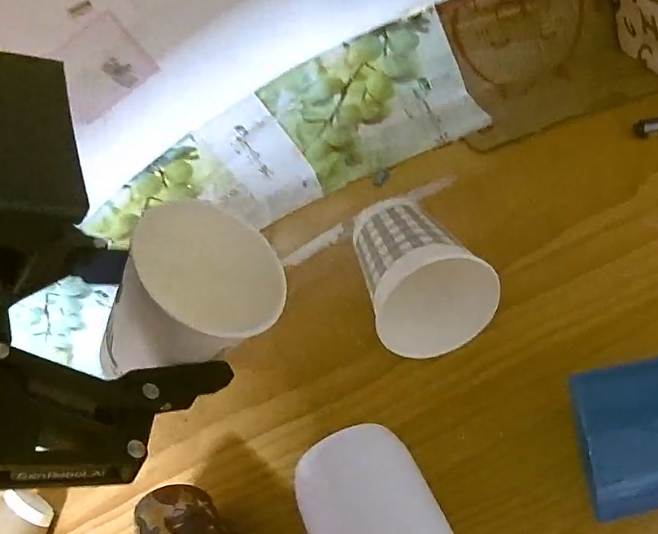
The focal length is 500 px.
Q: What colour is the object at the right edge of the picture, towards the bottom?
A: It is blue.
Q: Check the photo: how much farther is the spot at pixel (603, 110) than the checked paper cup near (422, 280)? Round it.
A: Approx. 4 inches.
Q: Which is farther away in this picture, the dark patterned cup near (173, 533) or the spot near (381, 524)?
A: The dark patterned cup.
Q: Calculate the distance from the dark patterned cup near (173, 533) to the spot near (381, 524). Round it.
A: Approx. 5 inches.
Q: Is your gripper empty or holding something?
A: My gripper is holding something.
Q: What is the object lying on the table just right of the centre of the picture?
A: A paper cup with a checked pattern
